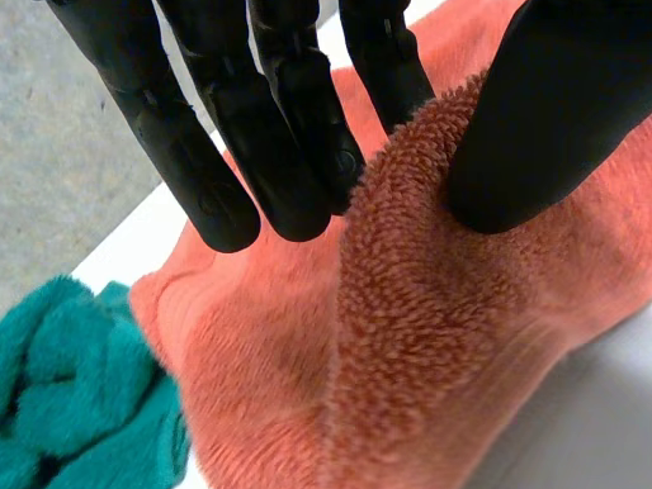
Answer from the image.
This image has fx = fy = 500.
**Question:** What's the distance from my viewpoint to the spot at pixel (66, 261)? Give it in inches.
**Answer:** It's 21.9 in away.

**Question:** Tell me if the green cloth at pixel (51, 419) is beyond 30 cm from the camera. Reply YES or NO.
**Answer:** NO

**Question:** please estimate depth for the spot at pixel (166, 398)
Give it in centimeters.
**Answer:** Depth: 21.3 cm.

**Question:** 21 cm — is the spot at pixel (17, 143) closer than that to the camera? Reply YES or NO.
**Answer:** NO

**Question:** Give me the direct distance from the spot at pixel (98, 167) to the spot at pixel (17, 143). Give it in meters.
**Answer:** Looks like 0.076 m.

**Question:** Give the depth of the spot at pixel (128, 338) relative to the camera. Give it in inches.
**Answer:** Its depth is about 9.1 in.

